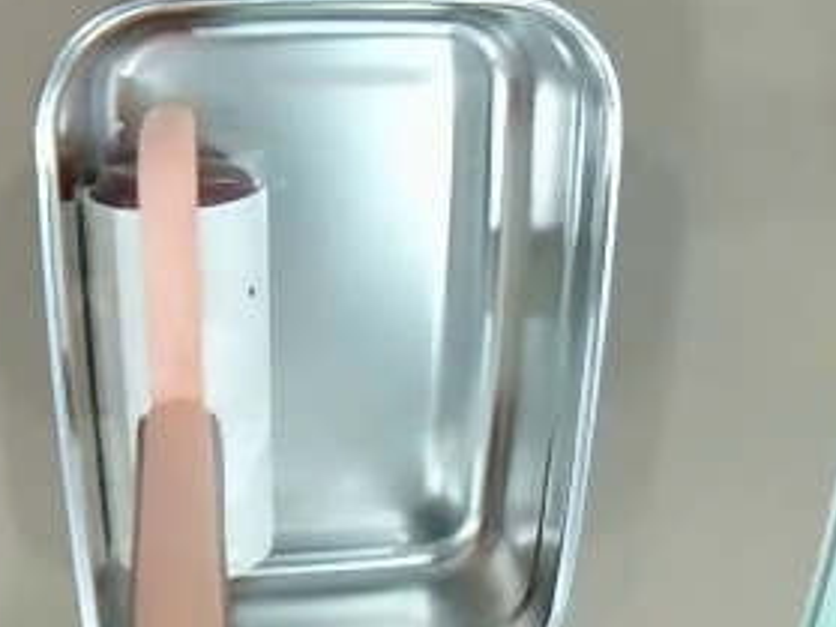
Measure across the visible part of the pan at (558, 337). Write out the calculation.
Real size ≈ 12.9 cm
Edge pixels: (49, 349), (600, 349)
Size in pixels = 600 - 49 = 551 px
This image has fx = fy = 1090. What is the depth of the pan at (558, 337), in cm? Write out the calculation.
Depth = focal length × real size / size in pixels = 1090 × 12.9 / 551 = 25.5 cm
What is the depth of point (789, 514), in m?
0.346
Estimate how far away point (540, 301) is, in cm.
27.9
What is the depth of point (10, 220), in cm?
28.4
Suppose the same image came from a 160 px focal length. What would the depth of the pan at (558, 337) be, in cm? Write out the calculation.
Depth = focal length × real size / size in pixels = 160 × 12.9 / 551 = 3.7 cm
